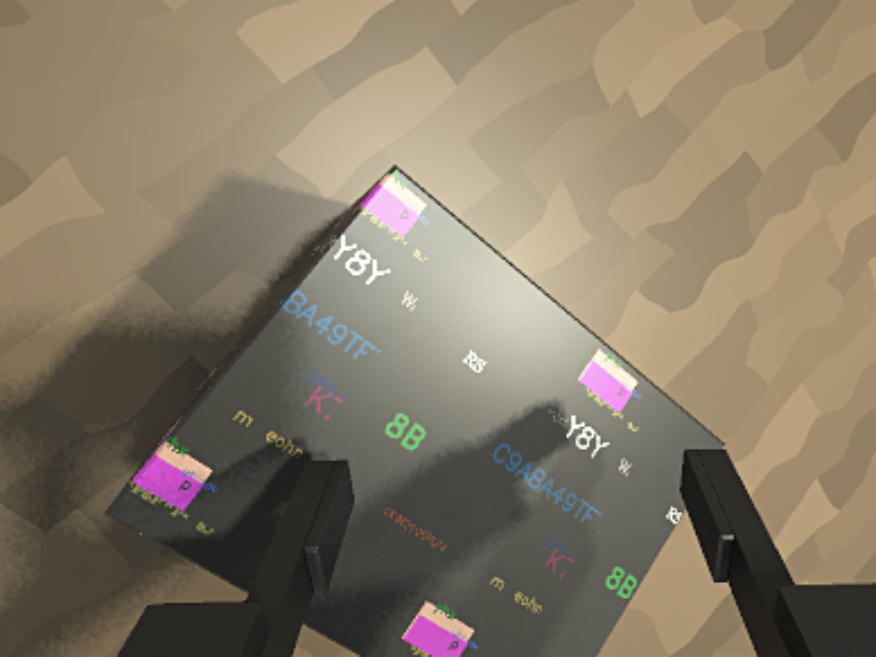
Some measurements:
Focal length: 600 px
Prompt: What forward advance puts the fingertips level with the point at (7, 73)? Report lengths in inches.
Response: 4.3 inches

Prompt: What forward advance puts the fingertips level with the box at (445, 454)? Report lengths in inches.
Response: 0.7 inches

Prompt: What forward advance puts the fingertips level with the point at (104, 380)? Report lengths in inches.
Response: 3.1 inches

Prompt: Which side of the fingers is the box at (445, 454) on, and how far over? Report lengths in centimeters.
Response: 1.5 centimeters left

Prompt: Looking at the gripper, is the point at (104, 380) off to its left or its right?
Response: left

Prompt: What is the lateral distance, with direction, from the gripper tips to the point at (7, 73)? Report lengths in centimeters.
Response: 15.7 centimeters left

